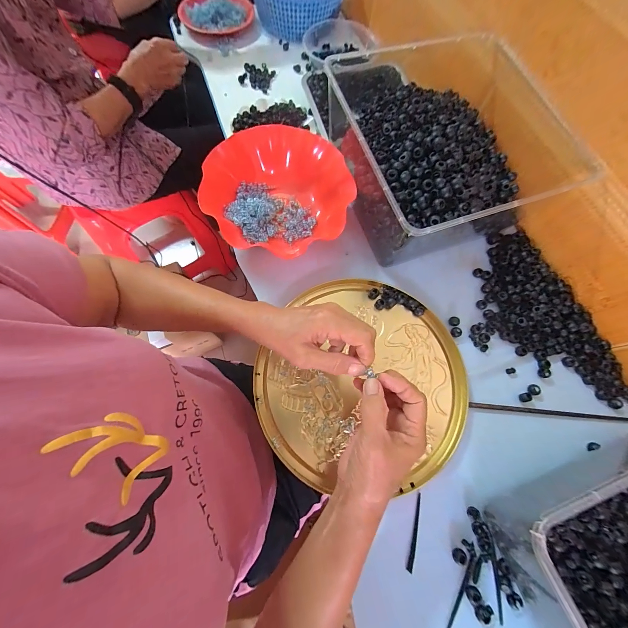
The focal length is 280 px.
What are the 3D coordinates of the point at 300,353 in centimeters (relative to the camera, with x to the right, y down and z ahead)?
(-1.4, 4.0, 28.0)

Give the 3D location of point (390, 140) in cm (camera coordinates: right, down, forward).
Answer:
(11.7, -26.4, 41.9)

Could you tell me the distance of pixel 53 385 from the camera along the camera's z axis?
0.529ft

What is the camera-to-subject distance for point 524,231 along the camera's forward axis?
47.8cm

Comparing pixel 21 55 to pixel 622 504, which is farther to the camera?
pixel 21 55

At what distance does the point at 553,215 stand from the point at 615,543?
42.6cm

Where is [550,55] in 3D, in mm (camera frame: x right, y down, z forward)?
(325, -355, 380)

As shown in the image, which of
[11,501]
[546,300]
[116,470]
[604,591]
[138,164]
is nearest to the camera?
[11,501]

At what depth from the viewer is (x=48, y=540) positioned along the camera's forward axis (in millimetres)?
128

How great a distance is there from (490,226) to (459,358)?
0.204 metres

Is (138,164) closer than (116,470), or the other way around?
(116,470)

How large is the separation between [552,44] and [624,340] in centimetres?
42.6

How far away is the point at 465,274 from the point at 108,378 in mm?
496

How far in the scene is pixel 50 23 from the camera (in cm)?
56.0

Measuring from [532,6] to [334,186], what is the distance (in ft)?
1.163

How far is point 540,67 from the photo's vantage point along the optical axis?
0.396 metres

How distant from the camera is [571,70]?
1.195 ft

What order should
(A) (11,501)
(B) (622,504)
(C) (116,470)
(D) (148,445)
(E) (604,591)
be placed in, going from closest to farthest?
(A) (11,501), (C) (116,470), (D) (148,445), (E) (604,591), (B) (622,504)

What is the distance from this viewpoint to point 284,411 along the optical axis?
38.0 cm

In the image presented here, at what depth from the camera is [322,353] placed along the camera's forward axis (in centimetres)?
28.1

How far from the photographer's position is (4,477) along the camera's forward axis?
0.416ft

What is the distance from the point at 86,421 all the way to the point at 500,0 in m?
0.718

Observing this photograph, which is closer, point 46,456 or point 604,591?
point 46,456
